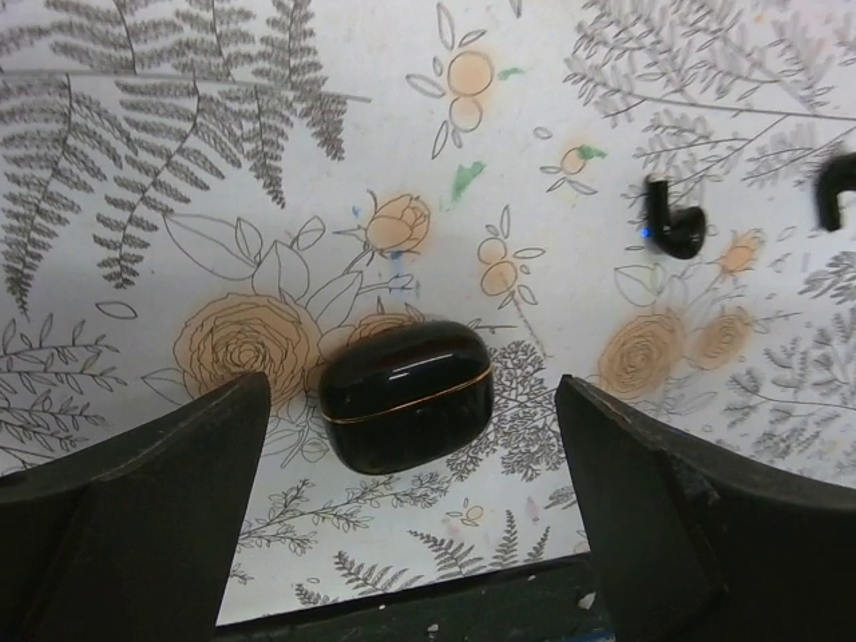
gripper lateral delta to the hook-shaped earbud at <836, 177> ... right: 6.1 inches
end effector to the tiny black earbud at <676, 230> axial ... 2.1 inches
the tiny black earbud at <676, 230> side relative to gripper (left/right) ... right
